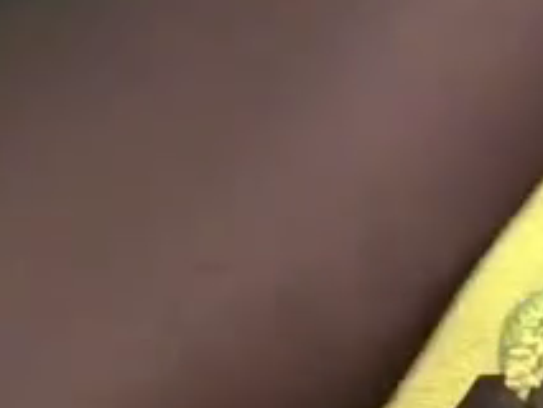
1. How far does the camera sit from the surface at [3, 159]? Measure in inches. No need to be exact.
8 inches
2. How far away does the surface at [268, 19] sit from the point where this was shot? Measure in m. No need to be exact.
0.23 metres
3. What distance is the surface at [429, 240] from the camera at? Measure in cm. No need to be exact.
22 centimetres
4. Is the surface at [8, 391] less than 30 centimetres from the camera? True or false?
true
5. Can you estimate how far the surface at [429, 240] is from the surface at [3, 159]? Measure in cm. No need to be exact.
11 centimetres
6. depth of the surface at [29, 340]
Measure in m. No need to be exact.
0.20 metres
